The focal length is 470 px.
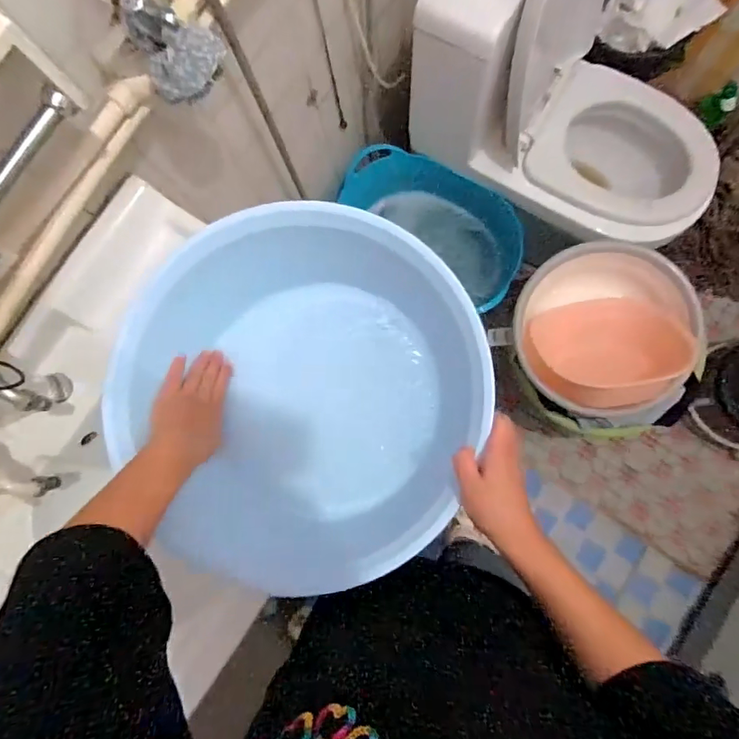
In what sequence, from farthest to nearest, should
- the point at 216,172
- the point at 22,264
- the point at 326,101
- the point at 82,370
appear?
the point at 326,101 > the point at 216,172 > the point at 82,370 > the point at 22,264

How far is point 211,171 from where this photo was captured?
2.682 feet

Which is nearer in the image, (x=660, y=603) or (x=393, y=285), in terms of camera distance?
(x=393, y=285)

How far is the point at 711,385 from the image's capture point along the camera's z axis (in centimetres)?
133.4

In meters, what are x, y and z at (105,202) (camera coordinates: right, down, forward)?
(-0.355, -0.224, 0.629)

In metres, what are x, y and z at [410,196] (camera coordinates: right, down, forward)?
(0.110, -0.462, 1.247)

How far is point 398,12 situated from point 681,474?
5.165ft

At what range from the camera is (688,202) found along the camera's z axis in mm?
1059

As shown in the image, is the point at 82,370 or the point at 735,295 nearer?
the point at 82,370

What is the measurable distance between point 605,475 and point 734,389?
1.340 feet

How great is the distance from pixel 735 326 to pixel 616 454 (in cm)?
57.4

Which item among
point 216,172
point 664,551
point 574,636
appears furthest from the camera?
point 664,551

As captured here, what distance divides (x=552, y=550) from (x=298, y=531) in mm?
326

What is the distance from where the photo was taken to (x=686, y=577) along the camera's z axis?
1336mm

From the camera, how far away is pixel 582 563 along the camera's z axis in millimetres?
1438

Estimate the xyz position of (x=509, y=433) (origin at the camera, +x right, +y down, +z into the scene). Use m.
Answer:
(0.135, 0.062, 0.452)

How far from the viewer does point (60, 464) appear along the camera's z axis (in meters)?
0.664

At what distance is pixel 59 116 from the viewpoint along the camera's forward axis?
429mm

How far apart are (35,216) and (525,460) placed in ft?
4.389

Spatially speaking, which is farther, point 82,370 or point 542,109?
point 542,109

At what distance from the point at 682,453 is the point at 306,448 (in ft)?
4.659

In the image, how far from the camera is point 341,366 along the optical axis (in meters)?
0.633

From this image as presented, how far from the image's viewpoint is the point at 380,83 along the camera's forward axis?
110.0 centimetres
